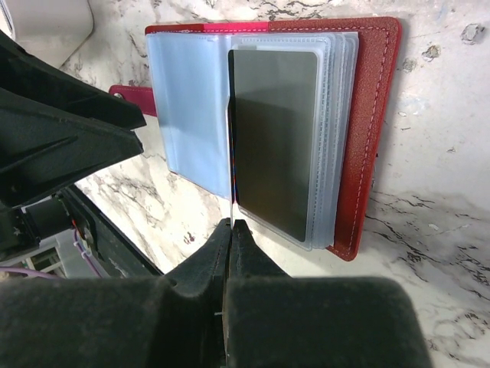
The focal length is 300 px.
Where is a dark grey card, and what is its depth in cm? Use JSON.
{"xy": [272, 82], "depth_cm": 12.7}
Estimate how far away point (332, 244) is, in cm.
14.8
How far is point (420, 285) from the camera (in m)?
0.131
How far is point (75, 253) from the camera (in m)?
0.689
